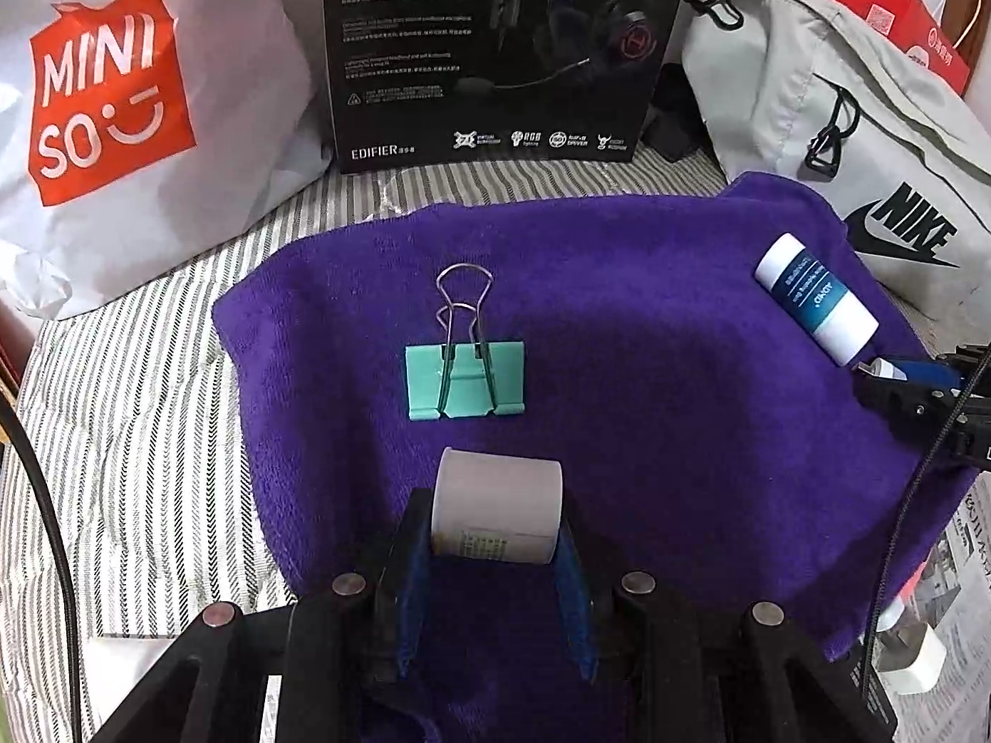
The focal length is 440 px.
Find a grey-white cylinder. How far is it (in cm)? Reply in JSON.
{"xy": [496, 506], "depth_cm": 10.1}
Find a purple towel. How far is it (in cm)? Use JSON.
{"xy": [705, 436], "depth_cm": 16.2}
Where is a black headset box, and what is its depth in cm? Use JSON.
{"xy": [488, 24], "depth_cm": 17.8}
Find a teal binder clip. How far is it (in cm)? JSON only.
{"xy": [468, 378], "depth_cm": 15.1}
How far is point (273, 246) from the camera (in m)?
0.209
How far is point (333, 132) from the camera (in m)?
0.217
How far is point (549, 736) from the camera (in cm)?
10.3
